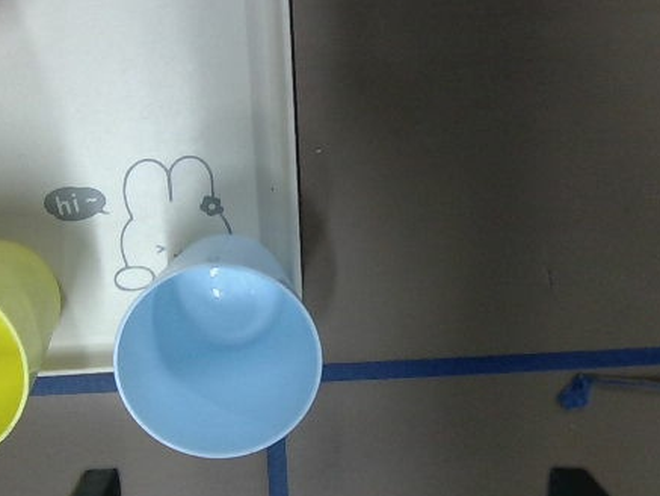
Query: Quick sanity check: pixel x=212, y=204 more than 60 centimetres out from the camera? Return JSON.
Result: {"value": false}
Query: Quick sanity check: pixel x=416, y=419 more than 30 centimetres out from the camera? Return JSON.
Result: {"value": true}
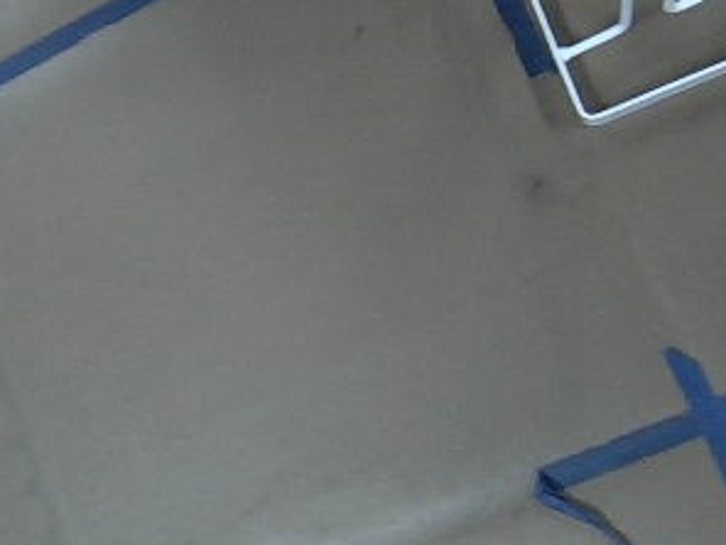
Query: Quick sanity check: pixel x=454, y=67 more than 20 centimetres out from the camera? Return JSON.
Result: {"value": true}
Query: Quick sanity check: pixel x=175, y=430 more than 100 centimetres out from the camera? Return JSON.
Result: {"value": false}
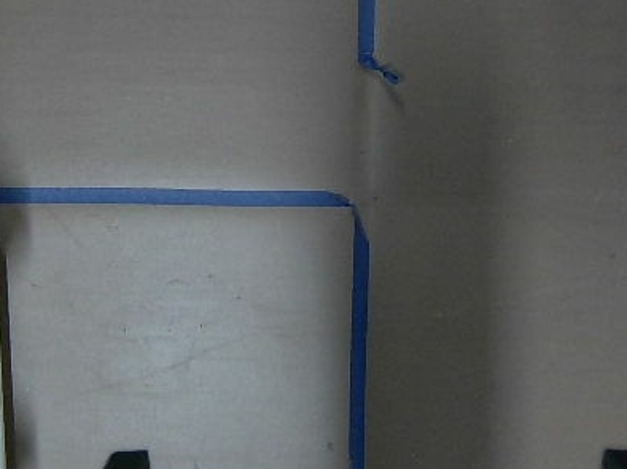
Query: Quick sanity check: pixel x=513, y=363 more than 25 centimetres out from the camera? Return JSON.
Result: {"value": true}
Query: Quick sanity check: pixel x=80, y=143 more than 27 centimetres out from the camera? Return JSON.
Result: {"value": true}
